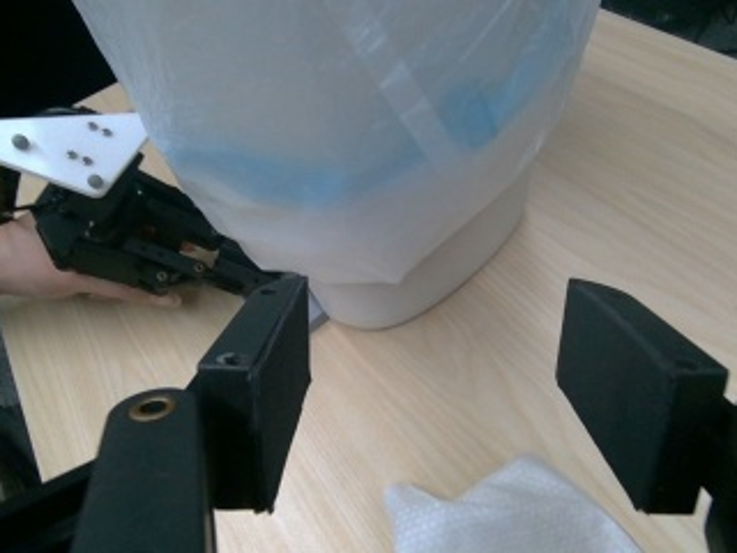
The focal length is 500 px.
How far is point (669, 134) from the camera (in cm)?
38.1
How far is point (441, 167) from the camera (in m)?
0.196
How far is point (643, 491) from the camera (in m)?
0.074
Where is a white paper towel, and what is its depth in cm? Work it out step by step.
Location: (523, 512)
Edge pixels: (388, 503), (595, 503)
Size in pixels = 595 − 388 = 207 px
Real size ≈ 9.7 cm
Distance from the camera = focal length × real size ÷ size in pixels = 500 × 9.7 ÷ 207 = 23.4 cm
